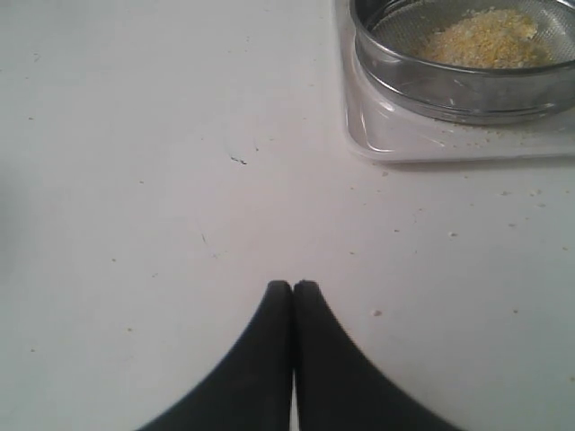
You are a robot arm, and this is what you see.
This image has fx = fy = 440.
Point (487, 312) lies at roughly 23.2 cm from the camera.
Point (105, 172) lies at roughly 31.8 cm from the camera.
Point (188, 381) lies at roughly 22.0 cm from the camera.
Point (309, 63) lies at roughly 39.2 cm from the camera.
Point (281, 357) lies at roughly 8.0 cm from the camera.
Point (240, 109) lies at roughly 35.7 cm from the camera.
